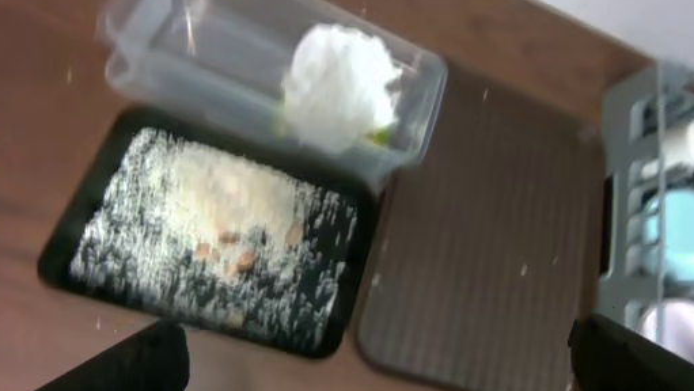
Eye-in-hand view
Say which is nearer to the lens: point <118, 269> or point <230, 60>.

The closer one is point <118, 269>.

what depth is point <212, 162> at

Around 47.9 cm.

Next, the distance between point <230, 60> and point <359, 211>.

Roughly 23.2 cm.

